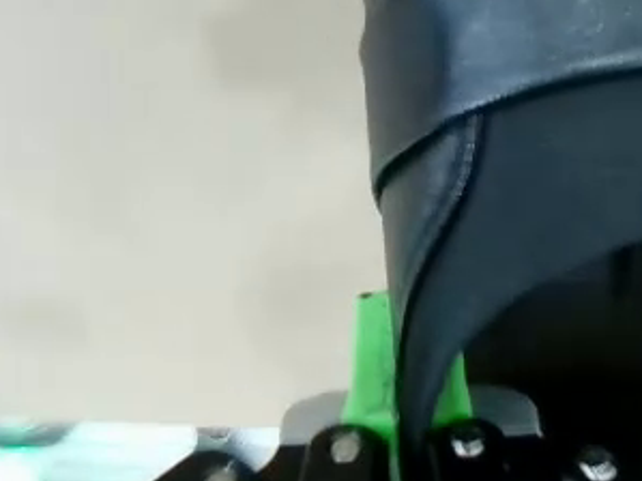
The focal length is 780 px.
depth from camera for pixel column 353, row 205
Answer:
Around 30.2cm.
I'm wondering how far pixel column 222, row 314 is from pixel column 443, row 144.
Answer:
Around 26.3cm.
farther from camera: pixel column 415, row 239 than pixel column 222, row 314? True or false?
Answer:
False.
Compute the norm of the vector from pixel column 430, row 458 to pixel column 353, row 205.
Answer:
Around 20.1cm.
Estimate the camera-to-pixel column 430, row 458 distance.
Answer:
Around 10.6cm.
